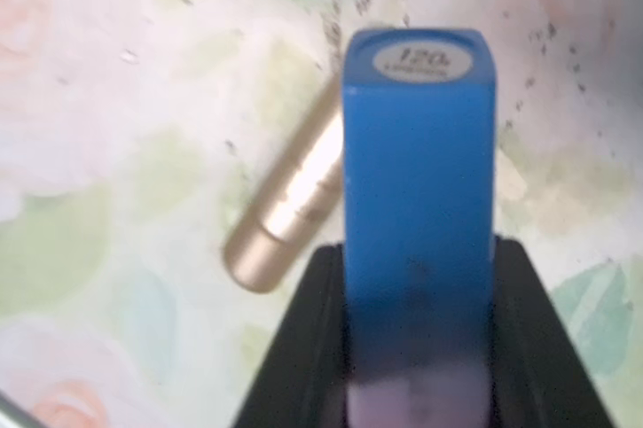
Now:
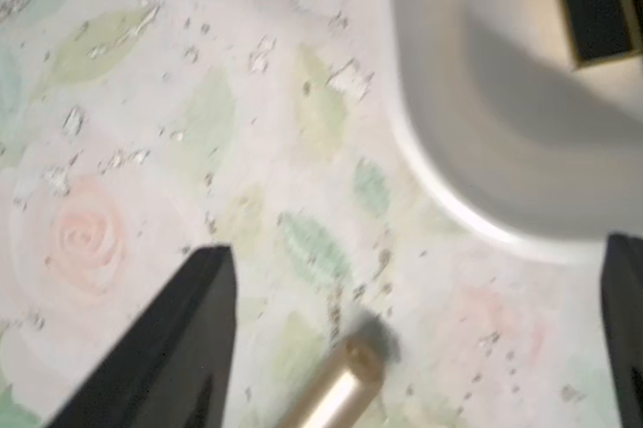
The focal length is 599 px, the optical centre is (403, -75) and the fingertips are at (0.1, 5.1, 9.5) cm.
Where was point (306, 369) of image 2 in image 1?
[303, 105]
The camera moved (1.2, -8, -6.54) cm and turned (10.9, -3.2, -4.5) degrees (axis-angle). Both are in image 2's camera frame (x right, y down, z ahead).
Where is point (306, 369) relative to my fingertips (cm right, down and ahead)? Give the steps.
Same point in image 1: (303, 105)
Lens distortion: small, but non-square pixels can throw off triangulation
Depth ≈ 23.1 cm
Right of the camera ≈ -3.8 cm
Down from the camera ≈ 16.0 cm
Offset = (right, down, depth) - fingertips = (-3.8, 16.0, 23.1) - (0.1, 5.1, 9.5) = (-3.9, 10.9, 13.6) cm
Would the fingertips close on that exact spot? no
